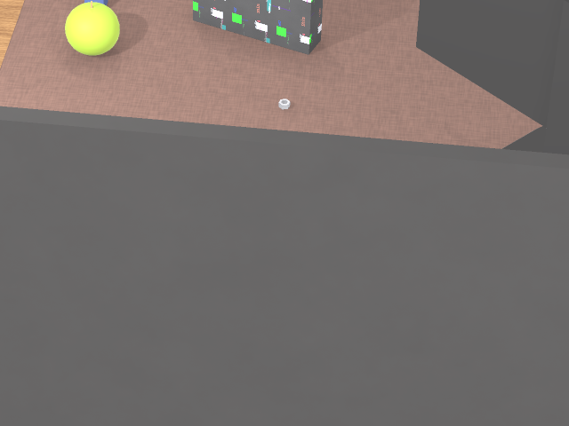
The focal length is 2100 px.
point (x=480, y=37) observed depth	2.53 m.
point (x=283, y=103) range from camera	2.65 m.
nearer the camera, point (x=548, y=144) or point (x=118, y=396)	Point (x=118, y=396).
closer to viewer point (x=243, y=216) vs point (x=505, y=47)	Point (x=243, y=216).
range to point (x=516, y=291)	1.91 m.
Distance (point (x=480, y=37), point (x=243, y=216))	0.72 m.
